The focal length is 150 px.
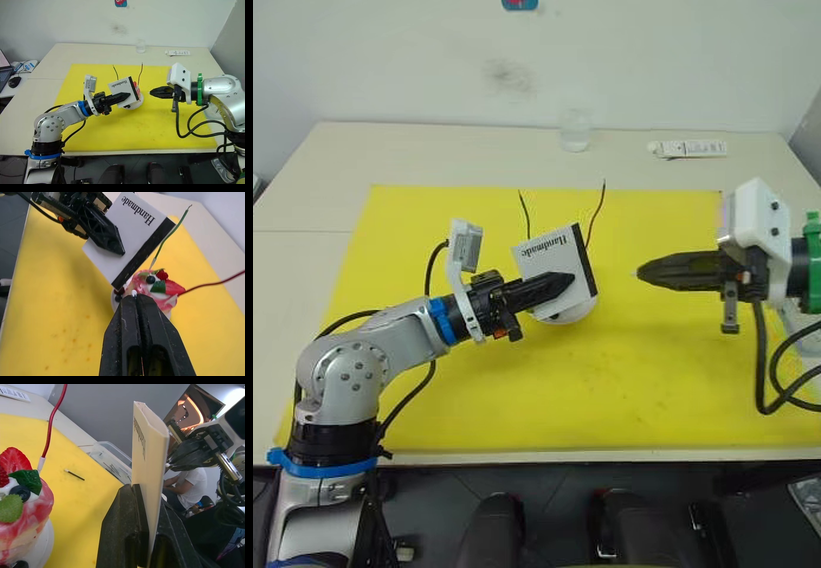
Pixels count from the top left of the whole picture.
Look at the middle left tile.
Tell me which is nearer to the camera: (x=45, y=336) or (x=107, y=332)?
(x=107, y=332)

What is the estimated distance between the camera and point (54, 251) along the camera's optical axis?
313mm

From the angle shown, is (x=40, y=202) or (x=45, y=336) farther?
(x=45, y=336)

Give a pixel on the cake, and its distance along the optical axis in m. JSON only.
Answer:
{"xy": [155, 289], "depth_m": 0.237}

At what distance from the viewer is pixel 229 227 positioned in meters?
0.69

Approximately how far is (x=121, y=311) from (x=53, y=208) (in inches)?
5.82

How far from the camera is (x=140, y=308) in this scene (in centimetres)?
7.9

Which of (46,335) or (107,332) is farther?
(46,335)

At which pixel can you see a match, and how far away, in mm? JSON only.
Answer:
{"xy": [134, 293], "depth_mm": 103}

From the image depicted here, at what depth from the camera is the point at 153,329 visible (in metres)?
0.06

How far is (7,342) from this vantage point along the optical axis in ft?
0.68

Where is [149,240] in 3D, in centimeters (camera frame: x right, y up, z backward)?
(2.7, 4.3, -15.0)

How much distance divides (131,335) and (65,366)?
199mm

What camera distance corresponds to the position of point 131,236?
0.16 metres

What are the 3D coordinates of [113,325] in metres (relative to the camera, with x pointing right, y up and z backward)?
(-0.004, -0.019, -0.069)

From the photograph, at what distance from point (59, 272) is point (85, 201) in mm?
158

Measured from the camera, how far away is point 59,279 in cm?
28.0

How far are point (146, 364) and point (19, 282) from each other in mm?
272

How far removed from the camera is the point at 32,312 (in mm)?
235
